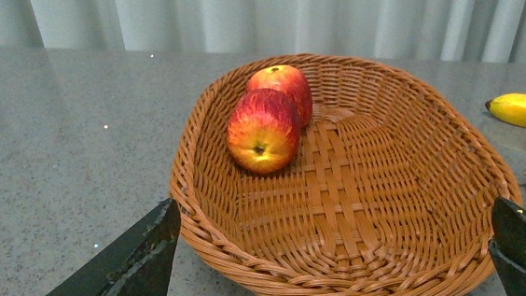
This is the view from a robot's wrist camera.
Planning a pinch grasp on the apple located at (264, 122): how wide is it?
~6.3 centimeters
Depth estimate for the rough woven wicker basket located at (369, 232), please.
~28.1 centimeters
